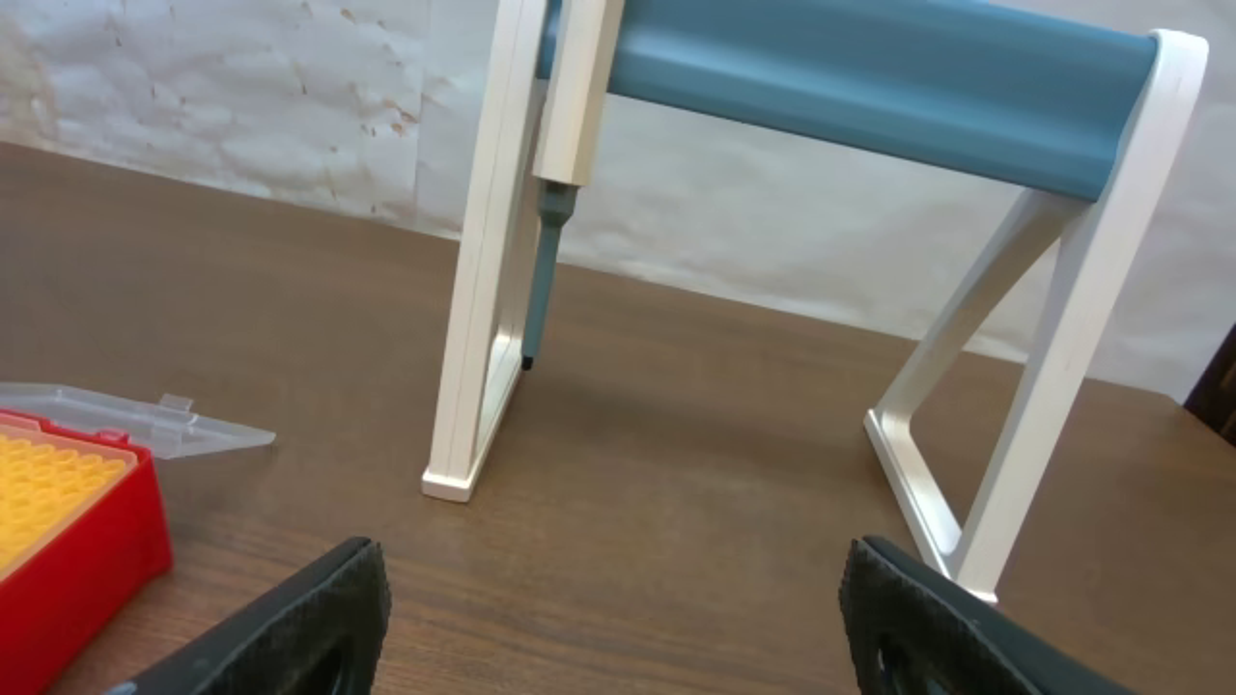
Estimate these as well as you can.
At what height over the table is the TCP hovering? 6.8 inches.
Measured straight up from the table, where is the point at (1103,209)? 8.0 inches.
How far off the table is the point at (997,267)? 5.9 inches.
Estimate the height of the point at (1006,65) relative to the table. 9.8 inches.
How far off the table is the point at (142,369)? 0.0 inches.
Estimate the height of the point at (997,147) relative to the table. 8.6 inches.
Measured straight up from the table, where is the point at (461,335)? 3.4 inches.
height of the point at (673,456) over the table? 0.0 inches.
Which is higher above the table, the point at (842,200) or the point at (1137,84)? The point at (1137,84).
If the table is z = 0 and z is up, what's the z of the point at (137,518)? 1.5 inches.
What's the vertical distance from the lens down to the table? 9.8 inches.
